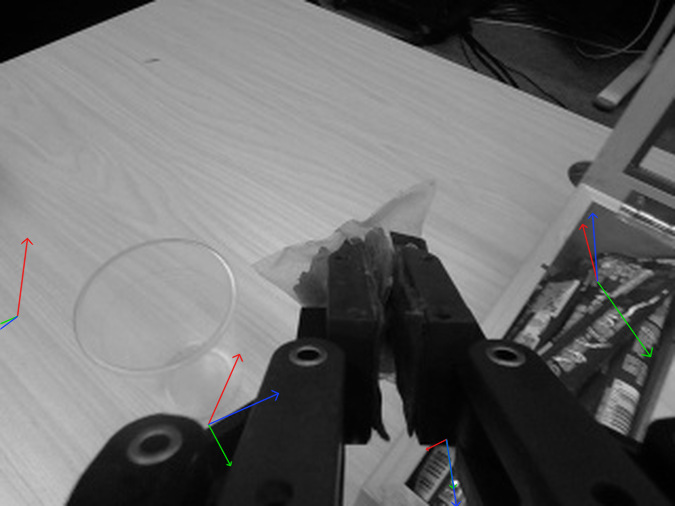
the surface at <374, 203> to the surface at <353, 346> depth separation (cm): 29.7
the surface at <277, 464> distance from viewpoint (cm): 5.2
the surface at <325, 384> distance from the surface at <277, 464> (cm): 1.5
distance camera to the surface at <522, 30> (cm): 194.6
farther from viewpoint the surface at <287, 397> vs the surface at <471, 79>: surface at <471, 79>
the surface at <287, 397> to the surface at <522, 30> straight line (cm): 226.4
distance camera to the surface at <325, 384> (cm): 6.5
